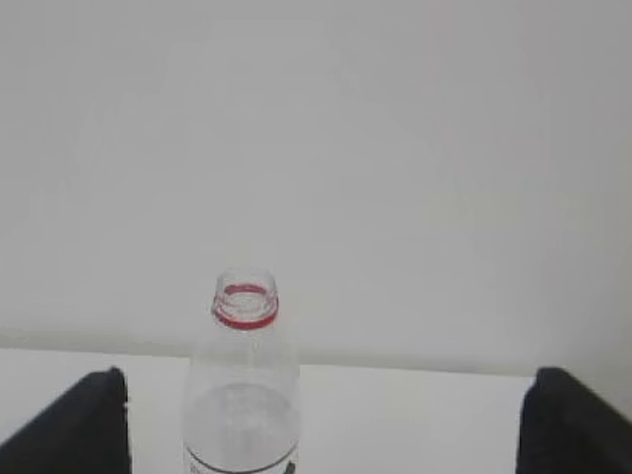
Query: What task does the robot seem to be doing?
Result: It seems to be approaching a bottle, likely to grasp it.
Query: Range to the bottle at pixel (243, 436)?
Result: 380 mm
Query: What's the as-the-crow-flies distance from the bottle at pixel (243, 436) to pixel (520, 59)?
Result: 310 mm
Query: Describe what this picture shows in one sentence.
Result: A clear plastic bottle with a red ring around its neck stands in front of a plain pale wall, with two dark gripper fingers at the lower left and right edges.
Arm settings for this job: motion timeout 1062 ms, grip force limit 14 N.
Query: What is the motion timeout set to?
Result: 1062 ms
Query: How far from pixel (5, 431) is pixel (0, 462)?
Result: 519 mm
